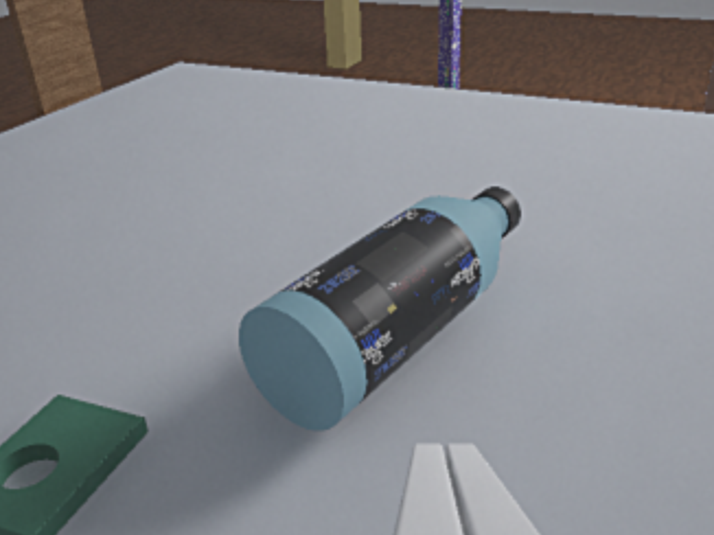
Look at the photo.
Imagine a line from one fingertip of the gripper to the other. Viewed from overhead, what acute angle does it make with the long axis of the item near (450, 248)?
54°

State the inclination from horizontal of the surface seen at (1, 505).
0°

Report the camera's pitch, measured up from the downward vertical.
59°

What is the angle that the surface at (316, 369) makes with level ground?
90°

